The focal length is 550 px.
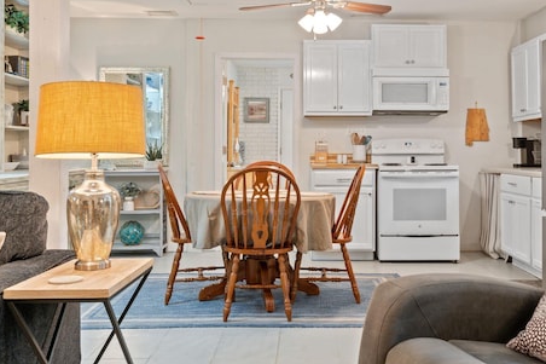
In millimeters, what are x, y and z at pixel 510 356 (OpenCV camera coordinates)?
(629, 461, 1452)

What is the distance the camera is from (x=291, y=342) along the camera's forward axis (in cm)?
297

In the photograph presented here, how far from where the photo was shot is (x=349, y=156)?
18.8 ft

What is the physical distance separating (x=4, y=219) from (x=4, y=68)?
89.1 inches

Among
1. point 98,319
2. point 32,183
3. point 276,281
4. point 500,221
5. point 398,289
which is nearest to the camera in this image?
point 398,289

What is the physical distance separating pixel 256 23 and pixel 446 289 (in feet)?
15.2

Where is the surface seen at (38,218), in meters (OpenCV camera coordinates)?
(-0.91, 0.14, 2.20)

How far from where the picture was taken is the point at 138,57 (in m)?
5.85

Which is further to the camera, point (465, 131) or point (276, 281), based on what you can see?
point (465, 131)

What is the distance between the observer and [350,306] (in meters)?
3.64

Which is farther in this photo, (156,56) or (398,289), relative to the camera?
(156,56)

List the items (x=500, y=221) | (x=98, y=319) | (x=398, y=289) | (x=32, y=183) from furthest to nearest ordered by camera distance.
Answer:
(x=500, y=221) > (x=98, y=319) > (x=32, y=183) > (x=398, y=289)

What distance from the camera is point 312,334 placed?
10.2 ft

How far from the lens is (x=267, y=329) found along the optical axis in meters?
3.21

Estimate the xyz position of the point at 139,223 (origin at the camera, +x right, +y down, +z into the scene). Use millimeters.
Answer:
(-1370, 419, 5810)

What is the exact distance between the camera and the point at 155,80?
230 inches

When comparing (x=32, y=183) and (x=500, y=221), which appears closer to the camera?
(x=32, y=183)

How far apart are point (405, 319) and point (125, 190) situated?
4.63 metres

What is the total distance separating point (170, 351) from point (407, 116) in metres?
3.76

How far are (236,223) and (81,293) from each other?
1.66 metres

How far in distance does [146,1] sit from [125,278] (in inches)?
154

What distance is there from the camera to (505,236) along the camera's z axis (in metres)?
4.99

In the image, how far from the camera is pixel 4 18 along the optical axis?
397 cm
